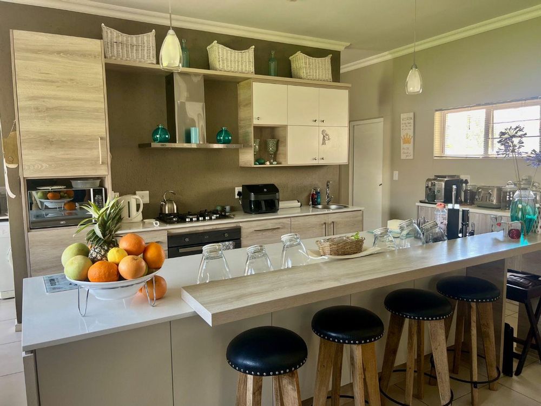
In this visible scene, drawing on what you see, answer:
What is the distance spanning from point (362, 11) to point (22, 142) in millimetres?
3187

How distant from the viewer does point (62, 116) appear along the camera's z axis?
10.3 ft

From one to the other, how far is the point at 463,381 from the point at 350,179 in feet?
15.4

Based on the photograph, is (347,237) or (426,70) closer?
(347,237)

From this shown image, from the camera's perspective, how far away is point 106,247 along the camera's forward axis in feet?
5.26

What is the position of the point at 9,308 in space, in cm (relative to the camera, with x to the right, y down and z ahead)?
(-267, 108, 416)

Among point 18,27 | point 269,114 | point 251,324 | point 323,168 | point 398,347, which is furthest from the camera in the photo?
point 323,168

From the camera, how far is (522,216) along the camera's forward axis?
2617 millimetres

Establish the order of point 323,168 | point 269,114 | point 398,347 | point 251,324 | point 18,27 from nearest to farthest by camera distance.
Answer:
point 251,324 → point 398,347 → point 18,27 → point 269,114 → point 323,168

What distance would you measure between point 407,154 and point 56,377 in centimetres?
491

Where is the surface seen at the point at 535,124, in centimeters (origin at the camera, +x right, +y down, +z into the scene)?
(263, -78, 403)

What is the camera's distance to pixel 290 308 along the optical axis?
2.03 meters

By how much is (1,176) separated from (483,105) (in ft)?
18.4

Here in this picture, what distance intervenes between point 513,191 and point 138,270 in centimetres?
359

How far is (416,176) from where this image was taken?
5.30m

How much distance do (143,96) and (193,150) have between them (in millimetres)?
710

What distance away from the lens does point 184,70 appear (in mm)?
3699

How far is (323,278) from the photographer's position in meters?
1.72

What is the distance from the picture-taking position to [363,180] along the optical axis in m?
6.38

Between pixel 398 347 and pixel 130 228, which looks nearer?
pixel 398 347

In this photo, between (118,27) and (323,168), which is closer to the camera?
(118,27)

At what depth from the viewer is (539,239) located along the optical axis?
253 cm

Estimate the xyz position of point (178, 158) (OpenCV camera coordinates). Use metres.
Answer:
(-0.93, -0.45, 4.13)
